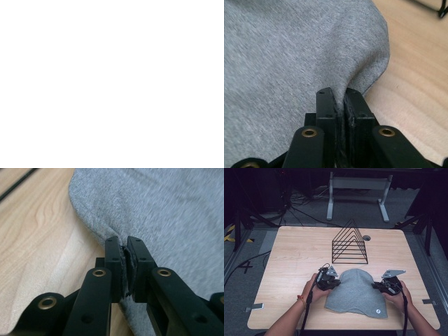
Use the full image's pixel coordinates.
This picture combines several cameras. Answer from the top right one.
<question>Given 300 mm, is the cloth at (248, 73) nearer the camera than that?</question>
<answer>yes</answer>
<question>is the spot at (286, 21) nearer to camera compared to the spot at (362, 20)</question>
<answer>no</answer>
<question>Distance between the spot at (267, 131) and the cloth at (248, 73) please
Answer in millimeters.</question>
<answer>~56 mm</answer>
